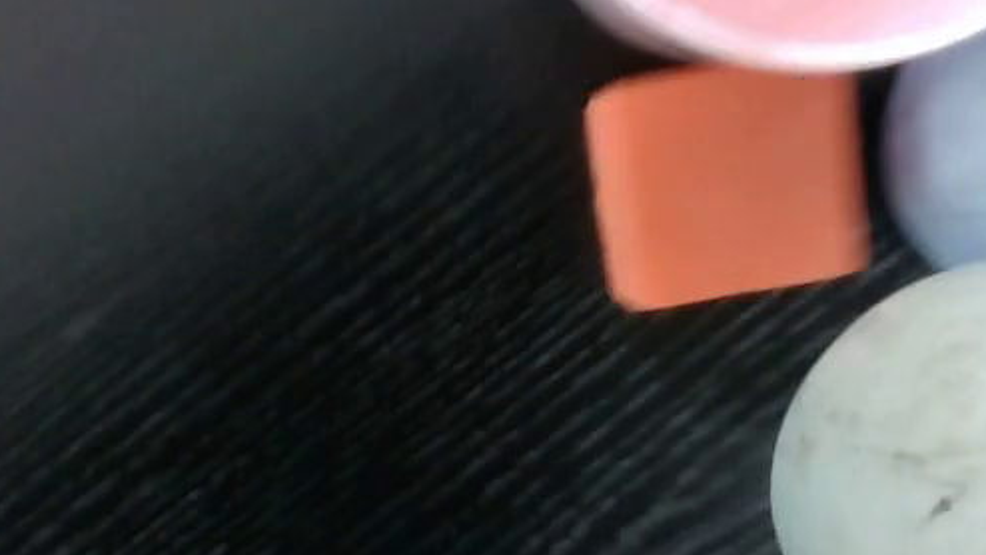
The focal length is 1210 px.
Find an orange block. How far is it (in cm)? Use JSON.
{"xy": [731, 186], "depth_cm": 21.5}
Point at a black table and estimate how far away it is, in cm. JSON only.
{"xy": [176, 390], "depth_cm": 26.4}
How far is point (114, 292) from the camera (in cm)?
26.2
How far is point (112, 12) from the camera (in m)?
0.254
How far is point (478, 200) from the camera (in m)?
0.259
